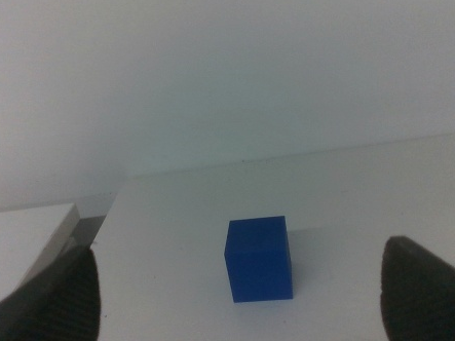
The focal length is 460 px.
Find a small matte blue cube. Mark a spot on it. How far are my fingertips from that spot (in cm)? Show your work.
Where the fingertips would meet: at (240, 277), depth: about 11.9 cm
Small matte blue cube: at (258, 259), depth: about 37.2 cm
Ahead = object depth - fingertip depth = 37.2 - 11.9 = 25.3 cm
Right of the fingertips: about 2.3 cm
Down from the fingertips: about 5.1 cm
Straight-line distance = sqrt(ahead^2 + right^2 + down^2) = sqrt(25.3^2 + 2.3^2 + 5.1^2) = 25.9 cm
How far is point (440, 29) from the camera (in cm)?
56.0
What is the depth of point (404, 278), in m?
0.104
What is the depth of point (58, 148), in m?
0.654
